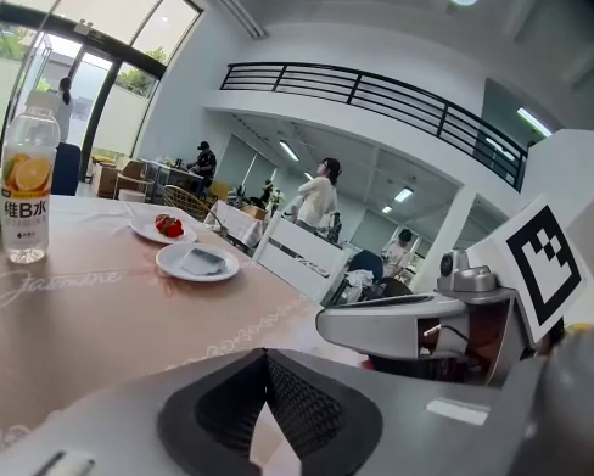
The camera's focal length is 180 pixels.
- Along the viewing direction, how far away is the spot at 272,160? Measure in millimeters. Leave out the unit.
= 5418
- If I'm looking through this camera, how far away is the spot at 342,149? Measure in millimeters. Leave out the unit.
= 3712
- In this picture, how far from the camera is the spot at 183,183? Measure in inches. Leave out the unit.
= 110.7
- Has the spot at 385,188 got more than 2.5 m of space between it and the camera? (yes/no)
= Yes.
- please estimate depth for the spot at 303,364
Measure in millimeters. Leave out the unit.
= 75
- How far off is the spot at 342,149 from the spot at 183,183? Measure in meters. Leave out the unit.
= 3.168
